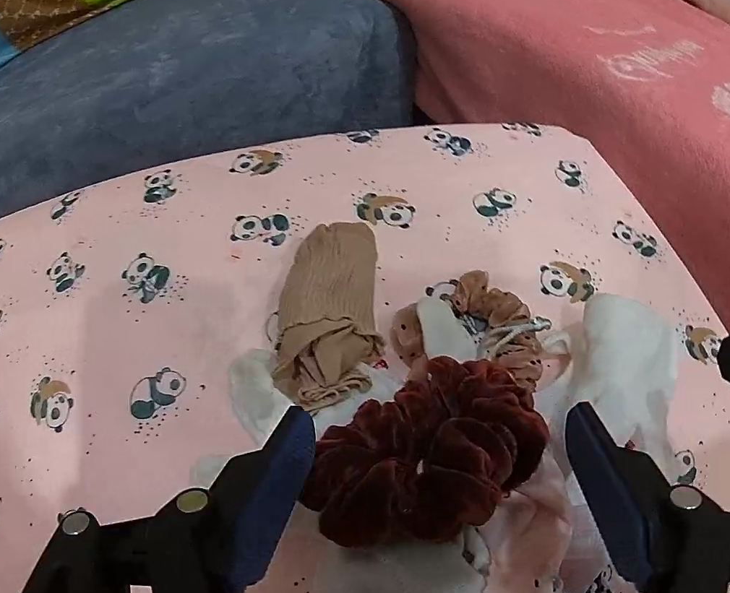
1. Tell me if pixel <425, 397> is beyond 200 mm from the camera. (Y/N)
N.
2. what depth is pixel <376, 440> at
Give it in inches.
Looks like 6 in.
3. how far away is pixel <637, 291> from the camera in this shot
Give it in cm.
It's about 24 cm away.
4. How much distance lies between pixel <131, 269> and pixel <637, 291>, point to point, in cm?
It's about 31 cm.
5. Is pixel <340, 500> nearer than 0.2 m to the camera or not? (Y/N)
Y.
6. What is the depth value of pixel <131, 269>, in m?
About 0.24 m from the camera.
